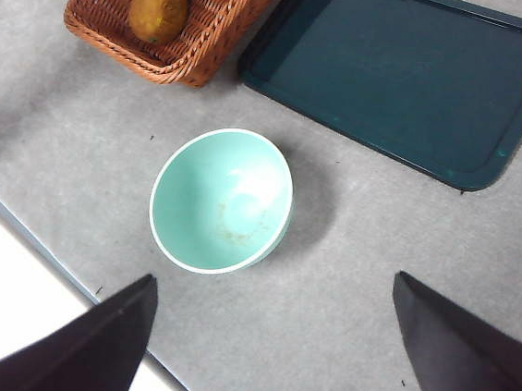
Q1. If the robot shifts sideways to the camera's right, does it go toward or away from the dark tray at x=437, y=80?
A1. toward

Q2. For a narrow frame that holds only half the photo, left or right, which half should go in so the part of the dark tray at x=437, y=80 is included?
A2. right

